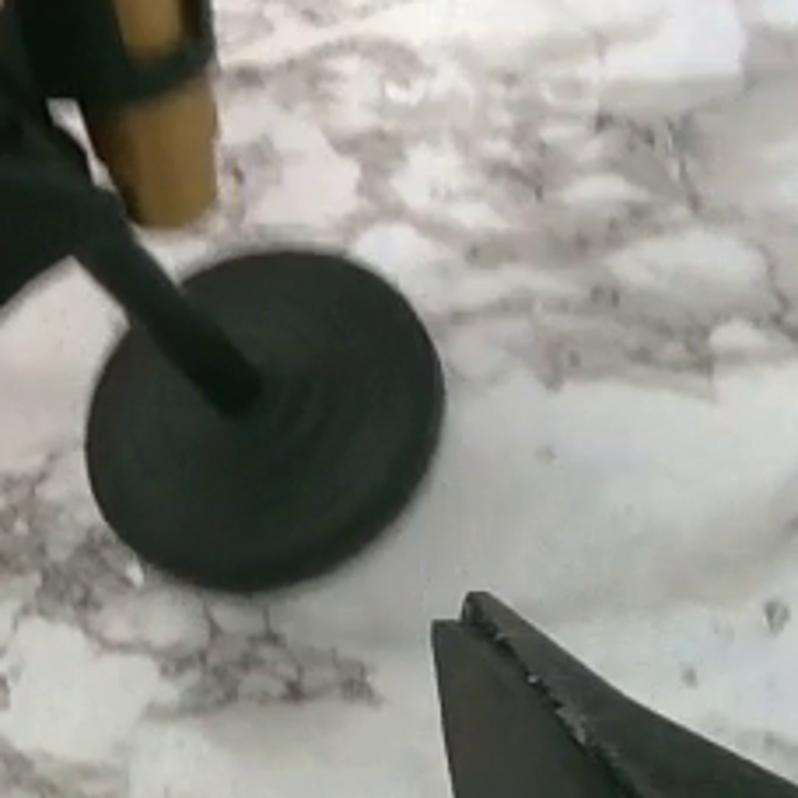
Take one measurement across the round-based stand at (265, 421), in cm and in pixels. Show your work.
Actual span ≈ 10.9 cm
Edges: (135, 552), (395, 292)
Apparent span = √((395 − 135)² + (552 − 292)²) = 368 px
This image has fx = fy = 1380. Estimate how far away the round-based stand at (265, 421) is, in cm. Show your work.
Depth = focal length × actual span / apparent span = 1380 × 10.9 / 368 = 40.9 cm
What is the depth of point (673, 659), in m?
0.345
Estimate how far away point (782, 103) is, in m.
0.392
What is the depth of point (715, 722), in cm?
33.5
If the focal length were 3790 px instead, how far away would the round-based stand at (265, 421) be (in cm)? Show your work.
Depth = focal length × actual span / apparent span = 3790 × 10.9 / 368 = 112.3 cm
